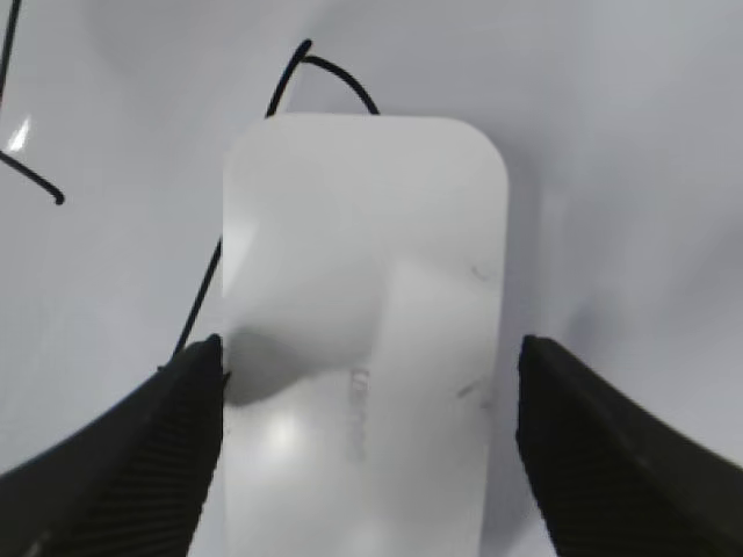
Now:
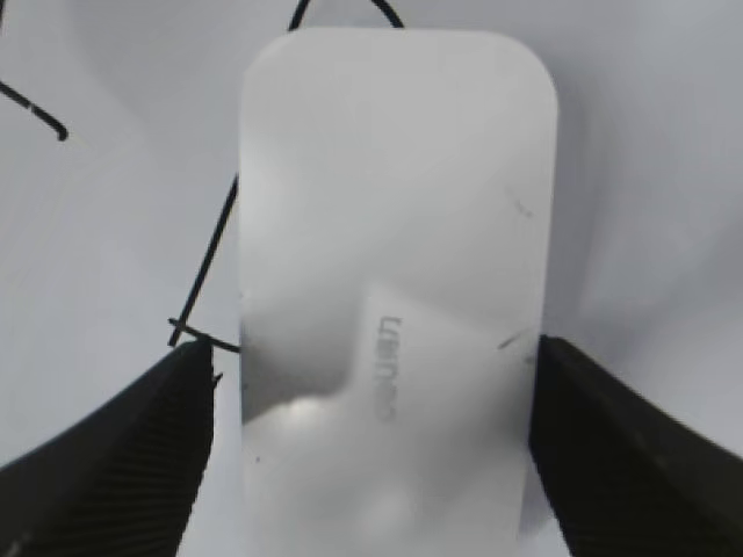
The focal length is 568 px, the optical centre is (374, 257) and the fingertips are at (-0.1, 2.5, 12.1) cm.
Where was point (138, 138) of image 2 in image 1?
[130, 202]
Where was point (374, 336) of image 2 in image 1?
[345, 386]
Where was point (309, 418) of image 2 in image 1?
[285, 456]
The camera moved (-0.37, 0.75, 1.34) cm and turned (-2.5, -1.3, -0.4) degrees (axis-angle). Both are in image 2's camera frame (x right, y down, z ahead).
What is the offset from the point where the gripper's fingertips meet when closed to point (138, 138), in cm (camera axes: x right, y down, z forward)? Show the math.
In image 1: (130, 202)
Lens distortion: small
With the camera's turn undone = (130, 202) rotated by (2.5, 1.3, 0.4) degrees = (144, 176)
Shift in y = 176 - 138 = 38 px
Pixels from centre = 176 - 257 = -81 px
Depth = (focal length * move down - pixels from centre * move ahead) / shift = (568 * 0.75 - (-81) * 1.34) / 38 = (426 - (-108.54)) / 38 = 534.54 / 38 = 14.1 cm
Right of the camera = (x - centre x) * depth / focal length = (138 - 374) * 14.1 / 568 = -5.9 cm
Down from the camera = (y - centre y) * depth / focal length = (138 - 257) * 14.1 / 568 = -3.0 cm
From the fingertips = (right, down, depth) - fingertips = (-5.9, -3.0, 14.1) - (-0.1, 2.5, 12.1) = (-5.8, -5.5, 2.0) cm
If I closed now, would that point be between the fingertips? no
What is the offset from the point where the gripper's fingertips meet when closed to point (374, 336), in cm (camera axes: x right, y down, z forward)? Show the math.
In image 1: (345, 386)
Lens distortion: small
With the camera's turn undone = (345, 386) rotated by (2.5, 1.3, 0.4) degrees = (357, 360)
Shift in y = 360 - 336 = 24 px
Pixels from centre = 360 - 257 = 103 px
Depth = (focal length * move down - pixels from centre * move ahead) / shift = (568 * 0.75 - 103 * 1.34) / 24 = (426 - 138.02) / 24 = 287.98 / 24 = 12.0 cm
Right of the camera = (x - centre x) * depth / focal length = (374 - 374) * 12.0 / 568 = 0.0 cm
Down from the camera = (y - centre y) * depth / focal length = (336 - 257) * 12.0 / 568 = 1.7 cm
From the fingertips = (right, down, depth) - fingertips = (0.0, 1.7, 12.0) - (-0.1, 2.5, 12.1) = (0.1, -0.8, -0.1) cm
If I closed now, would that point be between the fingertips? yes
